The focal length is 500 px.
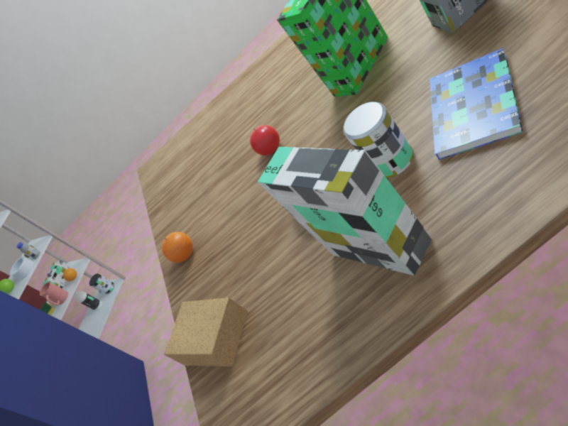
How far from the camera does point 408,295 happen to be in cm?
68.5

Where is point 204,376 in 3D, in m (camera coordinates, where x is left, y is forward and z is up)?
(0.130, 0.826, -0.268)

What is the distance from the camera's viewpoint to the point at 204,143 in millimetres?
1295

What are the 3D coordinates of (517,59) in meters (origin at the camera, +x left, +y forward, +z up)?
(-0.377, 0.812, 0.248)

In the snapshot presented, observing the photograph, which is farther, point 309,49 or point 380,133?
point 309,49

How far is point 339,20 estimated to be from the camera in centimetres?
96.3

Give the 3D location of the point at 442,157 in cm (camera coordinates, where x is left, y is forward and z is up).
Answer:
(-24.8, 78.7, 8.7)

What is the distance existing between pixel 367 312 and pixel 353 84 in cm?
49.9

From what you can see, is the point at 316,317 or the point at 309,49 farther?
the point at 309,49

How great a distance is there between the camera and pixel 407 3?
43.29 inches

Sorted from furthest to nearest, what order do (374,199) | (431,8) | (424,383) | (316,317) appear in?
(424,383), (431,8), (316,317), (374,199)

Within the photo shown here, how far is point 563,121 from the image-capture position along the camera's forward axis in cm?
69.6

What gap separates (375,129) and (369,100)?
251 mm

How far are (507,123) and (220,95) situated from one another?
0.862 meters

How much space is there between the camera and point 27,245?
91.84 inches

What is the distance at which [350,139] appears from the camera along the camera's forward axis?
0.780 metres

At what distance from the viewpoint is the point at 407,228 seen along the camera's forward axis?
26.35 inches

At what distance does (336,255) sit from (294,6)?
46.8 centimetres

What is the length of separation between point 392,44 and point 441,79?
21.8cm

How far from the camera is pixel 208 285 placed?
3.134ft

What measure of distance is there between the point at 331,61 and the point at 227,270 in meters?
0.445

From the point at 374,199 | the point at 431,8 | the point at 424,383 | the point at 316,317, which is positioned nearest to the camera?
the point at 374,199
